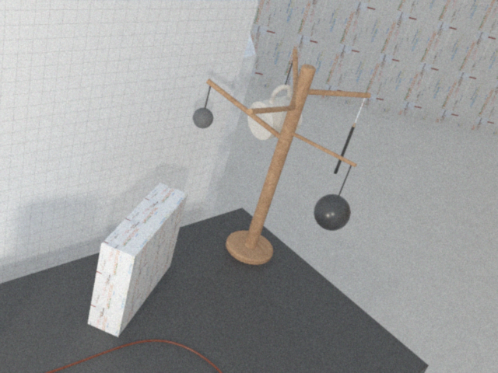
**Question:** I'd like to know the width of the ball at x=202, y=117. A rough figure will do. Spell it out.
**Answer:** Four centimetres.

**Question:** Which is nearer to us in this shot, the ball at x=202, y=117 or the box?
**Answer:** The box.

